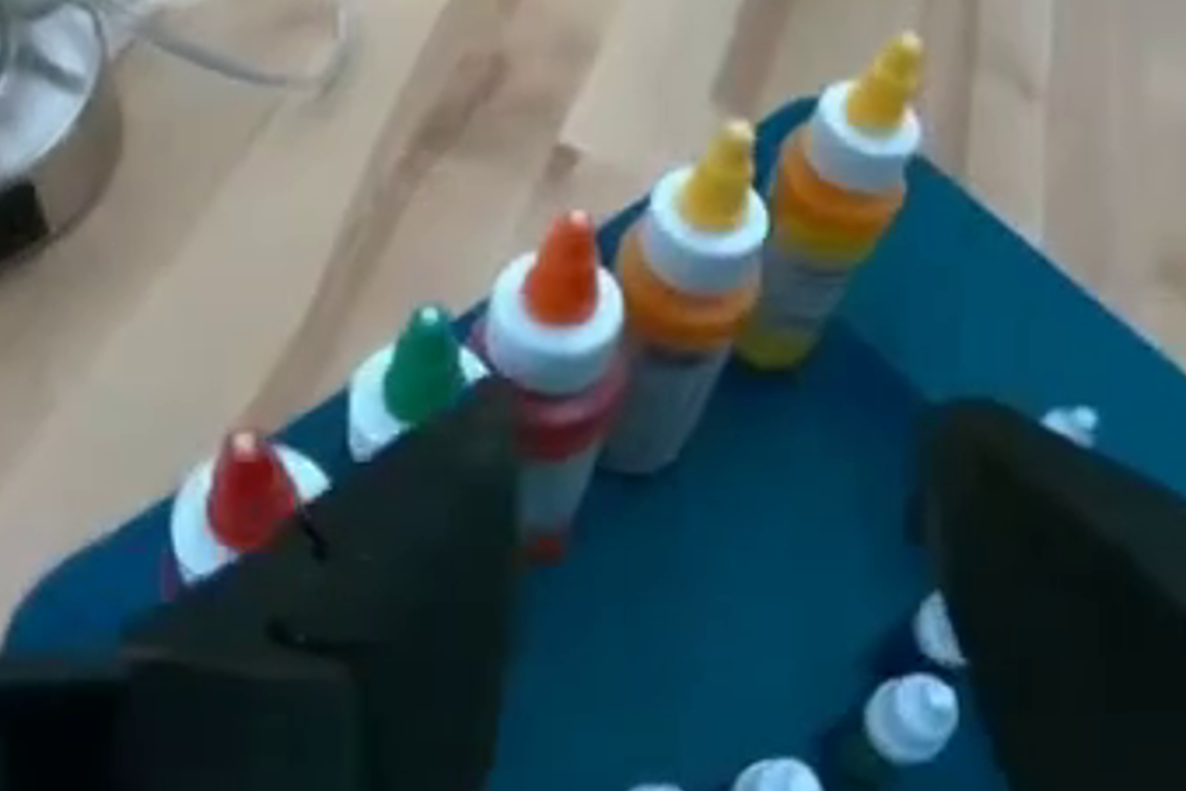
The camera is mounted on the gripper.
Q1. How far should the jaws open to grab the white cap at (x=914, y=701)? Roughly is fine. Tell me briefly.
A1. Somewhere near 2 cm.

